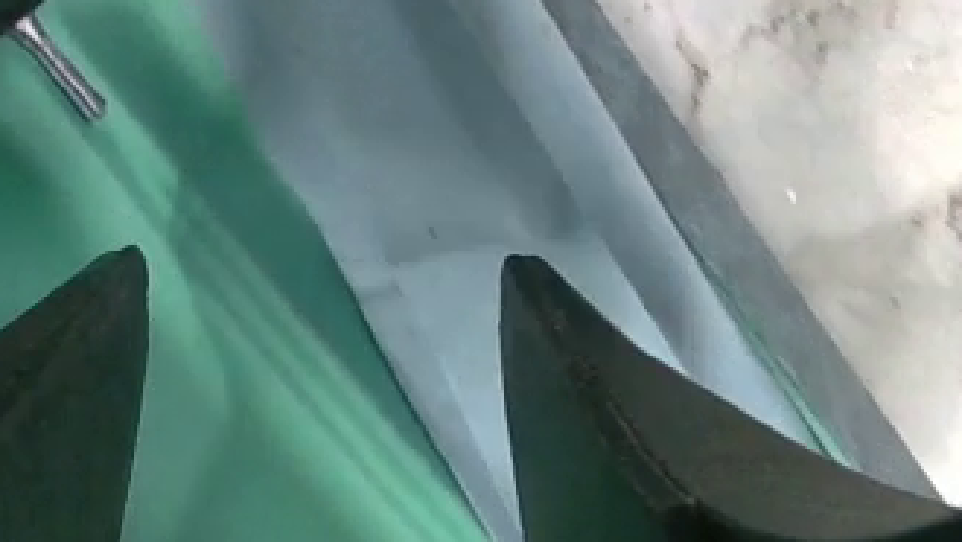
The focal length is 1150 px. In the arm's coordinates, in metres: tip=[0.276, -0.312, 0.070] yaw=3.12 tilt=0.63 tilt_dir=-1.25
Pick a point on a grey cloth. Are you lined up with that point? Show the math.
Grey cloth: pixel (438, 129)
Going straight down, the gripper lands at: (400, 171)
Error right in the picture ≈ 0.006 m
Error up in the picture ≈ 0.008 m
Picture right, in the arm's axes = (cos(yaw), sin(yaw)) = (cos(3.12), sin(3.12)) = (-1.000, 0.022)
Picture up, in the arm's axes = (-sin(yaw), cos(yaw)) = (-0.022, -1.000)
Move = error right × picture right + error up × picture up = 0.006 × (-1.000, 0.022) + 0.008 × (-0.022, -1.000) = (-0.006, -0.008) m
Target = tip + move = (0.276, -0.312) + (-0.006, -0.008) = (0.270, -0.320) m
Length of the move = √((-0.006)² + (-0.008)²) = 0.010 m
Lined up (within 0.02 m)? 0.010 < 0.02, so yes
